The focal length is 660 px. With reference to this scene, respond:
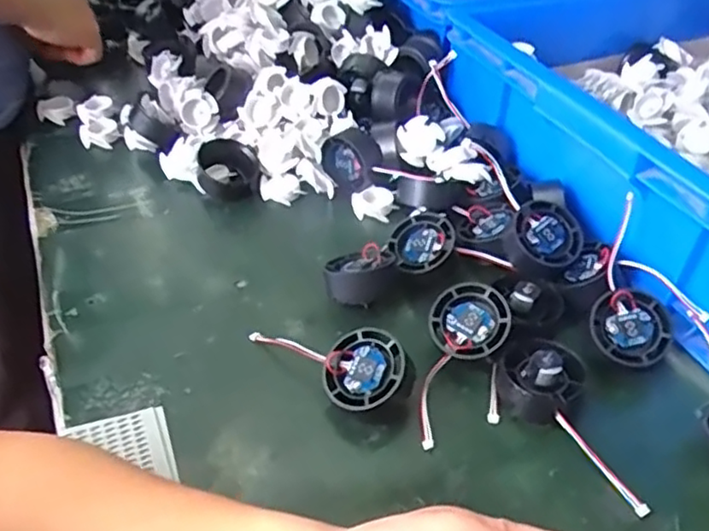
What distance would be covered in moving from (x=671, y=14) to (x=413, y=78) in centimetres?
34.4

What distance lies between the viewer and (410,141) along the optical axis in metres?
0.574

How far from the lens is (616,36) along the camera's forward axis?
736 millimetres

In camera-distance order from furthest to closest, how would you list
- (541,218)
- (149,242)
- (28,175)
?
(28,175), (149,242), (541,218)

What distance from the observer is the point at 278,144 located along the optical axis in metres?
0.593

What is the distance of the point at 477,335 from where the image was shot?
0.438 meters

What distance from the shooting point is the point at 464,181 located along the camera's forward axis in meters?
0.556

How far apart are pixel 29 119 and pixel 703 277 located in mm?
626

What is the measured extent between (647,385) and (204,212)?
1.235 ft

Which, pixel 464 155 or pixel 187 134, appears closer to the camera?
pixel 464 155

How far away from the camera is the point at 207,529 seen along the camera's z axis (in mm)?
279

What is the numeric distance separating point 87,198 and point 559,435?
0.431 meters

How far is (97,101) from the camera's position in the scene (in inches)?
26.38

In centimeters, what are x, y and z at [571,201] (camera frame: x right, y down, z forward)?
(16.9, -5.0, 51.7)

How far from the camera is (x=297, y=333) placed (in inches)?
18.69

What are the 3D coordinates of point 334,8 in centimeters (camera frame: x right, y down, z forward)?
(-2.0, -26.0, 66.9)

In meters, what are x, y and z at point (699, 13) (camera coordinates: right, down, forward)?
(0.391, -0.287, 0.751)

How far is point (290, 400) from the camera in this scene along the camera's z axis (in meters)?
0.433

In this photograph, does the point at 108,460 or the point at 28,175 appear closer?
the point at 108,460

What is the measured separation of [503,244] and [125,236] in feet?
0.993

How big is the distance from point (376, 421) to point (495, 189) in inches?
9.43

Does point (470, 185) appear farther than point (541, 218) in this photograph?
Yes

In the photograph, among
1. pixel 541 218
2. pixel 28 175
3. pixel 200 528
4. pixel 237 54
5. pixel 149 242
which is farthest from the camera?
pixel 237 54
